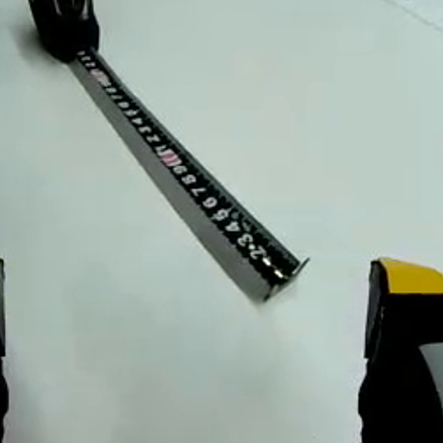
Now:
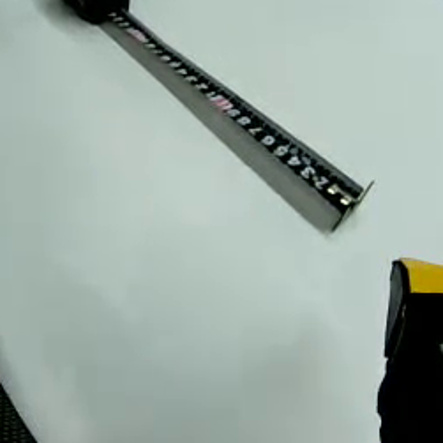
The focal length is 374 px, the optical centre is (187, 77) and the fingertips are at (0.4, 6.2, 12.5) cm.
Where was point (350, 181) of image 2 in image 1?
[288, 253]
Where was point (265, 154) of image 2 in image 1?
[204, 218]
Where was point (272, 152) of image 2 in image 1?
[211, 216]
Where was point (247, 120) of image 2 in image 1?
[193, 179]
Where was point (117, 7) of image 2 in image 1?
[86, 46]
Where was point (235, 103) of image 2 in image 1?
[184, 159]
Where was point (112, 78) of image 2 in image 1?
[72, 119]
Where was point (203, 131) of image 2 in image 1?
[149, 185]
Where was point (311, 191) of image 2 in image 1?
[245, 261]
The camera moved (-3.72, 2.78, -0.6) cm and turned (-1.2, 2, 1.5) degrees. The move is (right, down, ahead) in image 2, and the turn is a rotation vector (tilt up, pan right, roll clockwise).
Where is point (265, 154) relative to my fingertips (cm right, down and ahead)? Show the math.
In image 1: (204, 218)
Lens distortion: small
Without the rotation = (204, 218) rotated by (1.2, -2, -1.5) degrees = (194, 209)
Disparity in x = 194 − 265 = -71 px
Pixels from centre = 194 − 187 = 7 px
Depth = (focal length × move right − pixels from centre × move ahead) ÷ disparity = (374 × (-3.72) − 7 × (-0.6)) ÷ (-71) = (-1391.28 − (-4.2)) ÷ (-71) = -1387.08 ÷ (-71) = 19.5 cm
Right of the camera ≈ 4.2 cm
Down from the camera ≈ 4.2 cm
From the fingertips = (right, down, depth) − fingertips = (4.2, 4.2, 19.5) − (0.4, 6.2, 12.5) = (3.8, -2.0, 7.0) cm
If I closed now, would that point be between the fingertips? no
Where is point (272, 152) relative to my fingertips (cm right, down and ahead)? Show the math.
In image 1: (211, 216)
Lens distortion: small
Without the rotation = (211, 216) rotated by (1.2, -2, -1.5) degrees = (201, 206)
Disparity in x = 201 − 272 = -71 px
Pixels from centre = 201 − 187 = 14 px
Depth = (focal length × move right − pixels from centre × move ahead) ÷ disparity = (374 × (-3.72) − 14 × (-0.6)) ÷ (-71) = (-1391.28 − (-8.4)) ÷ (-71) = -1382.88 ÷ (-71) = 19.5 cm
Right of the camera ≈ 4.6 cm
Down from the camera ≈ 4.0 cm
From the fingertips = (right, down, depth) − fingertips = (4.6, 4.0, 19.5) − (0.4, 6.2, 12.5) = (4.2, -2.2, 7.0) cm
If I closed now, would that point be between the fingertips? no
